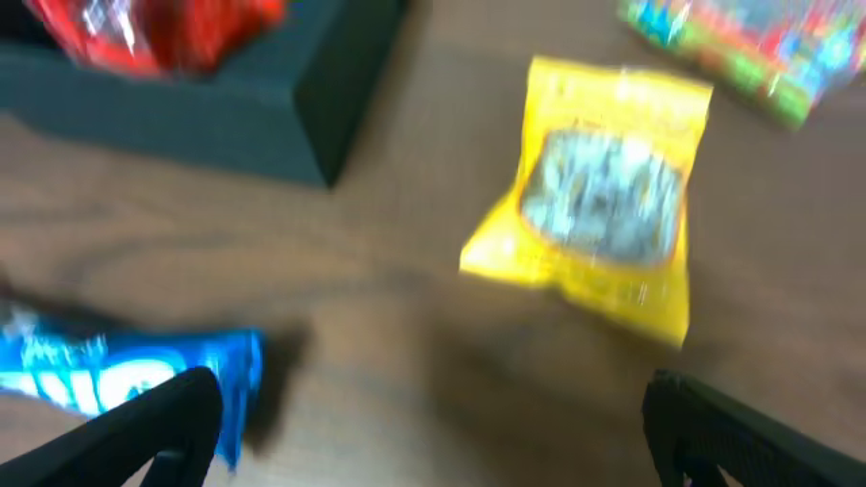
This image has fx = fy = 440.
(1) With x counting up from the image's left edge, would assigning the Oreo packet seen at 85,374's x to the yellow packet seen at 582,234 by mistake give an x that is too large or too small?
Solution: too small
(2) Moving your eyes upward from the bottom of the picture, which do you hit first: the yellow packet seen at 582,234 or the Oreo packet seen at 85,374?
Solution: the Oreo packet
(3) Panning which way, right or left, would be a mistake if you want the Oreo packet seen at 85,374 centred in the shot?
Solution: right
